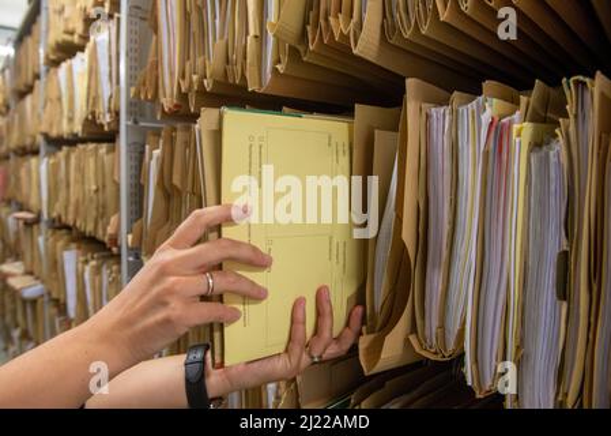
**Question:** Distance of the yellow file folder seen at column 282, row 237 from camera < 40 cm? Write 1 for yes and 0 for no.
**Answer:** 0

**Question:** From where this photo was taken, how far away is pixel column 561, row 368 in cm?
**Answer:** 67.0 cm

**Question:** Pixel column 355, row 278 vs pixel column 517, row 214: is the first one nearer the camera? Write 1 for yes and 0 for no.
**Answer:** 0

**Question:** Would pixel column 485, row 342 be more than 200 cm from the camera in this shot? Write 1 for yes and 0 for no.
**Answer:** 0

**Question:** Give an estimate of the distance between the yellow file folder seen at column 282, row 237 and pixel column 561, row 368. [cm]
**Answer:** 37.0 cm

